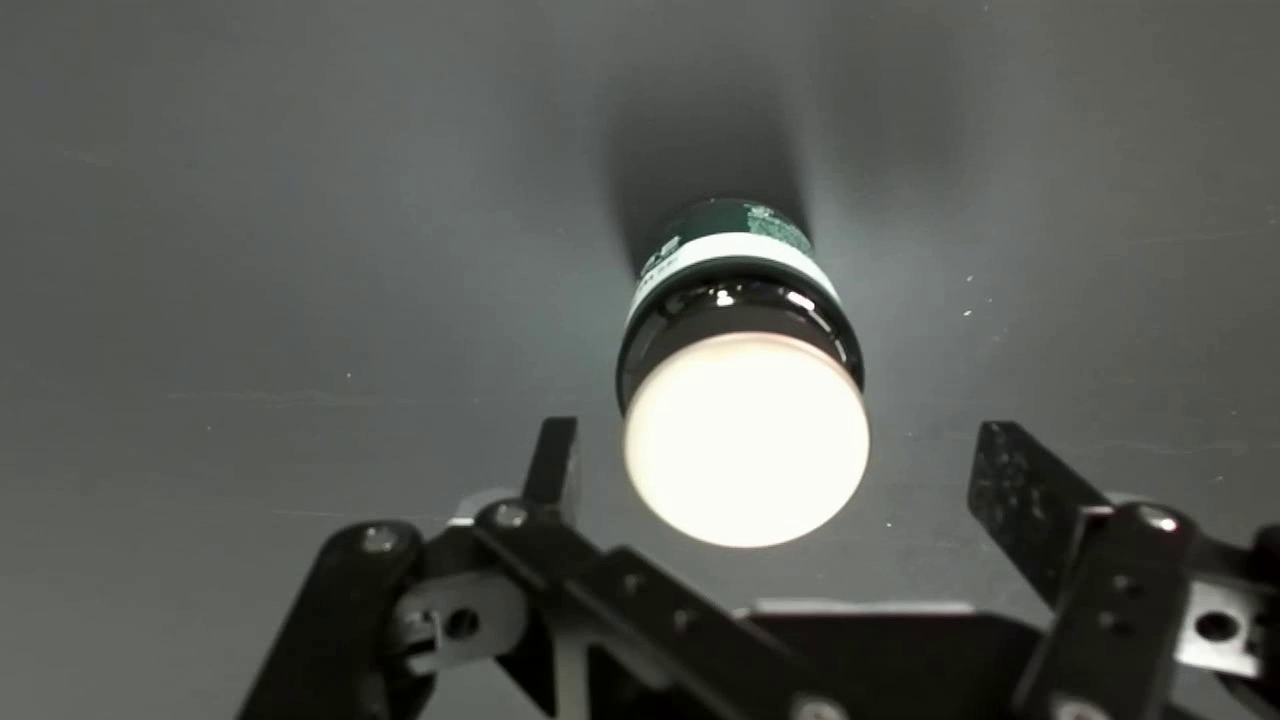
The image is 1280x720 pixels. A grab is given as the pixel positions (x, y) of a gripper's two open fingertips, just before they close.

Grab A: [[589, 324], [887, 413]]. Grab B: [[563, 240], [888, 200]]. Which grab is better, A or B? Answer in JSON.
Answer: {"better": "A", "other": "misses"}

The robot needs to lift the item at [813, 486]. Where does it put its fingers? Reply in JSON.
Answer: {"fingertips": [[580, 355], [886, 398]]}

